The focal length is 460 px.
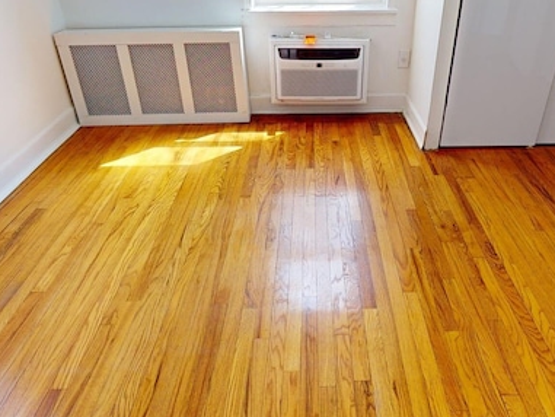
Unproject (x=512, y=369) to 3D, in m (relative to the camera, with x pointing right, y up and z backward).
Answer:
(0.73, -0.50, -1.37)

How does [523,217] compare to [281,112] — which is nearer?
[523,217]

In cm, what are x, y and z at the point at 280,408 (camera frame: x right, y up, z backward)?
(1, -58, -132)

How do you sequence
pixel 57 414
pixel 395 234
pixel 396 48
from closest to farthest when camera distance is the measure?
pixel 57 414
pixel 395 234
pixel 396 48

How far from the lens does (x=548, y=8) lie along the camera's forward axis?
7.57 ft

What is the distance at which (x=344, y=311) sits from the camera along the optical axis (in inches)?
64.6

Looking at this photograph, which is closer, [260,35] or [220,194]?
[220,194]

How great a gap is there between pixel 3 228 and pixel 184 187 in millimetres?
827

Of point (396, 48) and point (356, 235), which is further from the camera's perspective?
point (396, 48)

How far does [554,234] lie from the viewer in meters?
1.96

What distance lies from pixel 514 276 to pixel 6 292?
1950mm

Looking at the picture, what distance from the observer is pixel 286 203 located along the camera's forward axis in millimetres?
2306

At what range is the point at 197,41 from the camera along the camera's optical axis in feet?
9.77

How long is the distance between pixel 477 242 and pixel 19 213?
214cm

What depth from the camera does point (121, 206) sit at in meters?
2.35

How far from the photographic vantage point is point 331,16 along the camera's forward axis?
3.03 metres

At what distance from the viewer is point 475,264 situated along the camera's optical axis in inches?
71.4

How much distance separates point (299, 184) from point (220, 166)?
1.63 ft

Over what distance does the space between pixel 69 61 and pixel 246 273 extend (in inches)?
81.1

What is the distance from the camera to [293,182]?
97.8 inches

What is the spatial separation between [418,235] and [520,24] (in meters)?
1.31

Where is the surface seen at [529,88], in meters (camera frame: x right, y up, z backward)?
(1.42, 0.68, -2.52)

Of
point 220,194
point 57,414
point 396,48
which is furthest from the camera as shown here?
point 396,48
